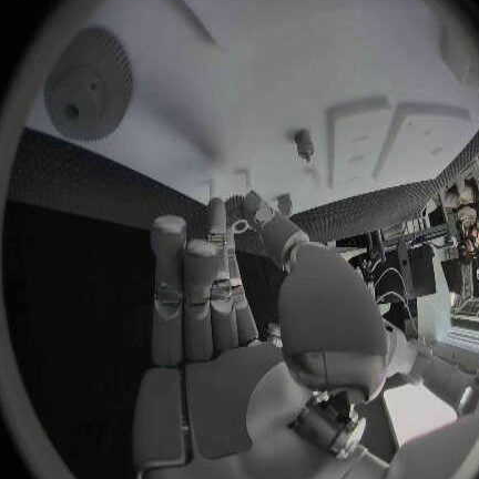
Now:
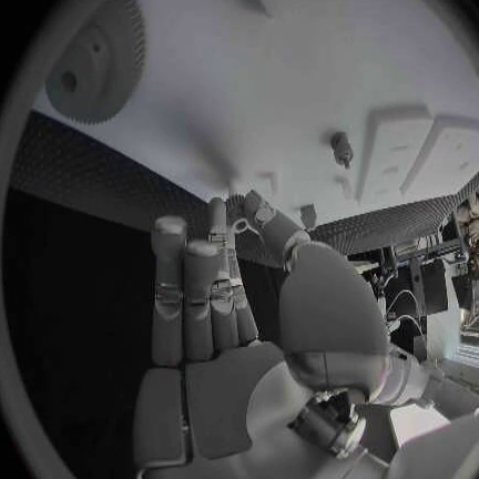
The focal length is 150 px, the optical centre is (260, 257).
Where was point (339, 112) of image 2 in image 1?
[298, 114]
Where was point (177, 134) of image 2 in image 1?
[164, 144]
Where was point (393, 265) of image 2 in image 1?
[380, 250]
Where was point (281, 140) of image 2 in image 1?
[250, 142]
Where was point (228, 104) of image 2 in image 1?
[204, 119]
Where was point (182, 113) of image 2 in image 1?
[167, 128]
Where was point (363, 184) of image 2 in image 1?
[332, 173]
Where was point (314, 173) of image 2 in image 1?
[284, 166]
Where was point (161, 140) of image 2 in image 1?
[151, 149]
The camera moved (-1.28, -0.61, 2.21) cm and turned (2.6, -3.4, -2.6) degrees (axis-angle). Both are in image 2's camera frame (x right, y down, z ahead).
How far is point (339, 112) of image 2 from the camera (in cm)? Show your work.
Match in image 1: (298, 114)
Lens distortion: too large to triangulate
Depth by eye ~ 7.0 cm
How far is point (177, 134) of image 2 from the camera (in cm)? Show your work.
Match in image 1: (164, 144)
Lens distortion: too large to triangulate
Depth by eye ~ 7.6 cm
